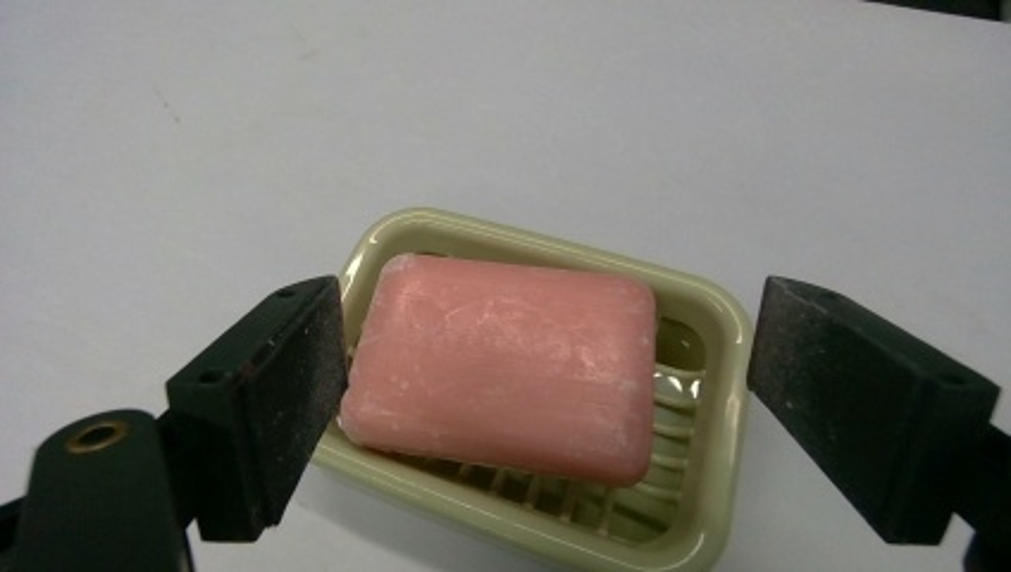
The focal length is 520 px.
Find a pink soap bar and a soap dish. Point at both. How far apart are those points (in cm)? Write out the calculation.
Pink soap bar: pixel (504, 363), depth ≈ 12.8 cm
Soap dish: pixel (652, 525), depth ≈ 12.9 cm
Gap in the image plane ≈ 5.5 cm
Depth gap = 12.9 - 12.8 = 0.1 cm
Straight-line distance = sqrt(gap in the image plane^2 + depth gap^2) = sqrt(5.5^2 + 0.1^2) = 5.5 cm
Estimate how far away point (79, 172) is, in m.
0.235
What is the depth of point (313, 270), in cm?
20.0
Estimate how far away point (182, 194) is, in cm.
22.4
